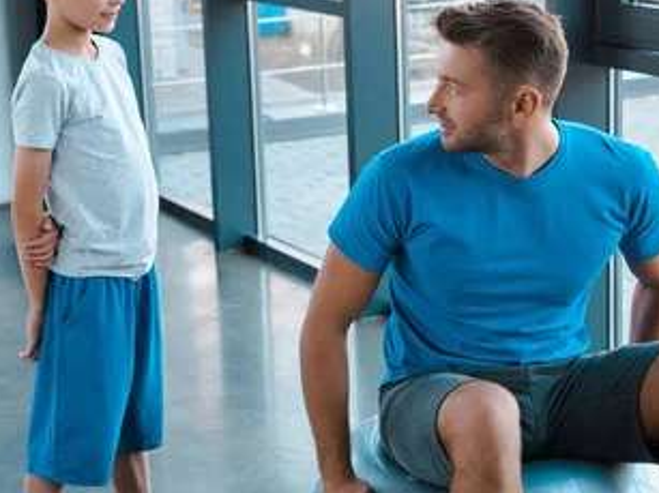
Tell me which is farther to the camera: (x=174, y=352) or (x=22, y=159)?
(x=174, y=352)

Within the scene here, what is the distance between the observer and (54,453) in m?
2.58

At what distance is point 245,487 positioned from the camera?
3.30m

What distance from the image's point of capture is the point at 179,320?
4.54 metres

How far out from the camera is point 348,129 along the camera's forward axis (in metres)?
4.29

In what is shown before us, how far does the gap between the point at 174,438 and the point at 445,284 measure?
1395 millimetres

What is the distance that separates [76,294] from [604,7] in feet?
4.83

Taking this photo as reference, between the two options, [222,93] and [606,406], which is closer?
[606,406]

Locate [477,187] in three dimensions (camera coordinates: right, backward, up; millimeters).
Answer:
(227, -2360, 90)

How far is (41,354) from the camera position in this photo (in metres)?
2.61

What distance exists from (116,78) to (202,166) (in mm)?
3137

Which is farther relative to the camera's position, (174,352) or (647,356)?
(174,352)

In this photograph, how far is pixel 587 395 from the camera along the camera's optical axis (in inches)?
93.0

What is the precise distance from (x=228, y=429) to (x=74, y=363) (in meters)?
1.11

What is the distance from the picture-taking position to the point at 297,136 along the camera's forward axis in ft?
17.1

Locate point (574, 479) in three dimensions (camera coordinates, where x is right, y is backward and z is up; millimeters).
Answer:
(374, -2355, -356)

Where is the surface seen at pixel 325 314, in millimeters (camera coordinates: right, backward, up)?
(-7, -2397, -105)

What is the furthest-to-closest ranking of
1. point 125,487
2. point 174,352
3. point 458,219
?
point 174,352, point 125,487, point 458,219

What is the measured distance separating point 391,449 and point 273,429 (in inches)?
48.0

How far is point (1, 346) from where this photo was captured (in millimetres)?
4363

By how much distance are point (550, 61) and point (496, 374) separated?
49 cm

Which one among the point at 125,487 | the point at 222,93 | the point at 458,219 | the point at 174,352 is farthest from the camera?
the point at 222,93

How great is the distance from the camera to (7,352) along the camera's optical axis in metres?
4.30
